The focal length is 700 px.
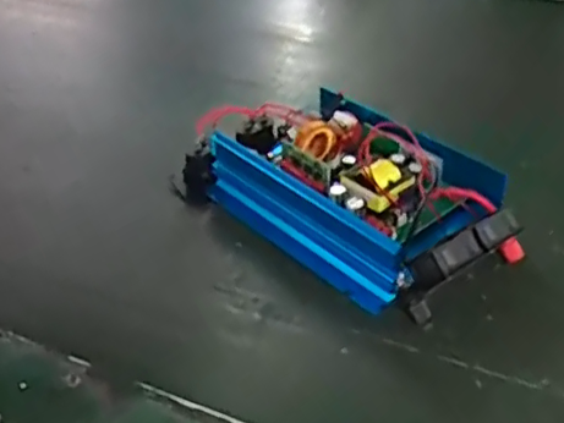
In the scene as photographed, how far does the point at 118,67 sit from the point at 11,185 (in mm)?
239

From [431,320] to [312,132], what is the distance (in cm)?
19.6

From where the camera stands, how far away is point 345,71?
1116 millimetres

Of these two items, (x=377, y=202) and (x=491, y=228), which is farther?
(x=377, y=202)

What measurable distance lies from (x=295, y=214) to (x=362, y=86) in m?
0.61

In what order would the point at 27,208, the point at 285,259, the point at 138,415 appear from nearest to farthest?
the point at 138,415, the point at 285,259, the point at 27,208

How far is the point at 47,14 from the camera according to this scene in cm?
96.4

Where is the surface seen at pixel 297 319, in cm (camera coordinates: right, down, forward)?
(1.2, 7.8, 50.3)

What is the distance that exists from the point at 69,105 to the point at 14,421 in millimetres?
718

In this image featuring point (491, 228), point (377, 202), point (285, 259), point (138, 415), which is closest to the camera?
point (138, 415)

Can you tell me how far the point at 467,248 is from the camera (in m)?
0.48

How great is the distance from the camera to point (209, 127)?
63.1cm

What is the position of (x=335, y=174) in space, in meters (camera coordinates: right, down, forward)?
(0.046, -0.032, 0.589)

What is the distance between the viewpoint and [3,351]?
48.0cm

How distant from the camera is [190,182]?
0.65 m

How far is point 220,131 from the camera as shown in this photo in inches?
25.02

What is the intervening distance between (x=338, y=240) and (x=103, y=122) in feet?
2.18

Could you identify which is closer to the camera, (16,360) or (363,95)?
(16,360)

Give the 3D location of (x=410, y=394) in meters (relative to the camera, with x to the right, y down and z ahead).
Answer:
(0.089, 0.126, 0.478)

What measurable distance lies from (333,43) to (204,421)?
2.558 ft

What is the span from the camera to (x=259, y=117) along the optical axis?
660mm

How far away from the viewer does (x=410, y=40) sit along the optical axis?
1096 mm

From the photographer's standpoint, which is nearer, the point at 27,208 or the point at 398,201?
the point at 398,201
